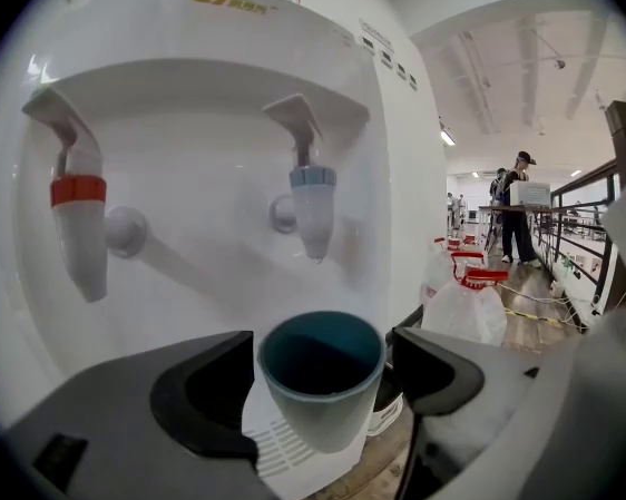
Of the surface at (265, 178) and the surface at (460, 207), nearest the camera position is the surface at (265, 178).
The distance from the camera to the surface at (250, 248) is twelve centimetres.
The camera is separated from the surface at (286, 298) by fourteen centimetres.
